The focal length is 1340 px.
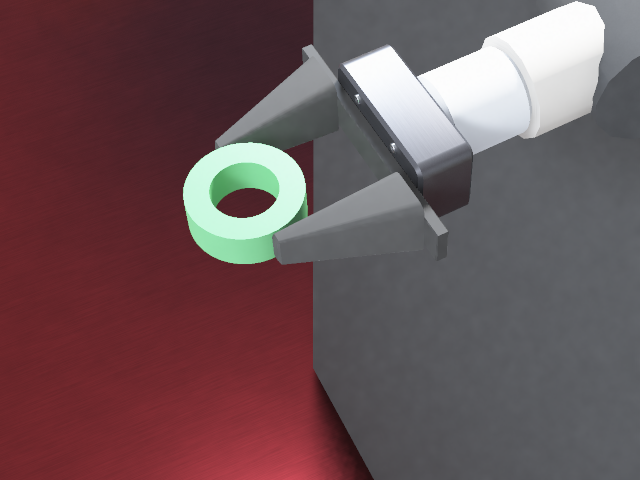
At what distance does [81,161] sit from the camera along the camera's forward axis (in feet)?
6.730

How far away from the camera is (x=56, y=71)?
216.1 cm

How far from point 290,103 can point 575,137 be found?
1.024 ft

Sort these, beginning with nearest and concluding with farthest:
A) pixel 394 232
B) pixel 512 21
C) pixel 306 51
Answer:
pixel 394 232
pixel 306 51
pixel 512 21

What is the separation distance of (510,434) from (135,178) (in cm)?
98.4

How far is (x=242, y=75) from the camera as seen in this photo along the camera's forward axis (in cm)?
215.7

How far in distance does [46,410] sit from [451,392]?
2.295ft

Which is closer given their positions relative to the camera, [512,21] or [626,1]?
[626,1]

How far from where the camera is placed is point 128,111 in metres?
2.111

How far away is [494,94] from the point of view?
62.0cm

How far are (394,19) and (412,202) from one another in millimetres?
542

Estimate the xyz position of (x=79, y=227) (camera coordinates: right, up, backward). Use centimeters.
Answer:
(-35.6, 1.9, -197.8)

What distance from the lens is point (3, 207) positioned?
6.558ft

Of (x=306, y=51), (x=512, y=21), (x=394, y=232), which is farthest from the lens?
(x=512, y=21)

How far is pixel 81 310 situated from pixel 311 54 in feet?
4.263

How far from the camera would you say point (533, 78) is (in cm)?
62.1

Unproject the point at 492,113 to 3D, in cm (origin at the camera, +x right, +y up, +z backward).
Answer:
(8.0, 5.9, -62.1)

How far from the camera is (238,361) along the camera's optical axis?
6.054ft

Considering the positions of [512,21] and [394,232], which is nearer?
[394,232]

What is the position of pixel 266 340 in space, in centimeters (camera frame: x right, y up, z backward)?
(-7.5, -14.0, -186.5)

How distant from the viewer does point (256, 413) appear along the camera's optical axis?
1798mm

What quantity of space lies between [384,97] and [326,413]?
1.219m
